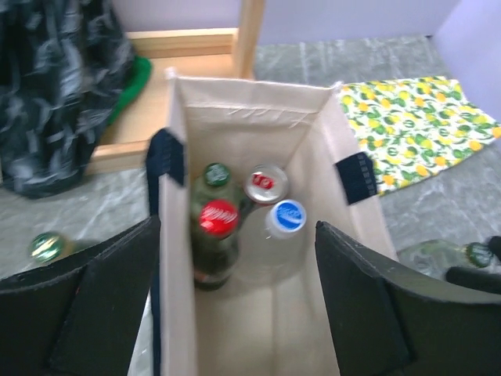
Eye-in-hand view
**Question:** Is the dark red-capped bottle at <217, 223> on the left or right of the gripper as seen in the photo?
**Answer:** Left.

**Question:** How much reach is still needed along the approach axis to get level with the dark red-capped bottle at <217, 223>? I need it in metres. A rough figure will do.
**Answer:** 0.04 m.

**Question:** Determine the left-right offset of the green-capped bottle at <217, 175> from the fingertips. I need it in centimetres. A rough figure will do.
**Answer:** Left: 3 cm.

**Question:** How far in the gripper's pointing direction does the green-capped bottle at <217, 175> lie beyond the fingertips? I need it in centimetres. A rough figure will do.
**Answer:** 13 cm.

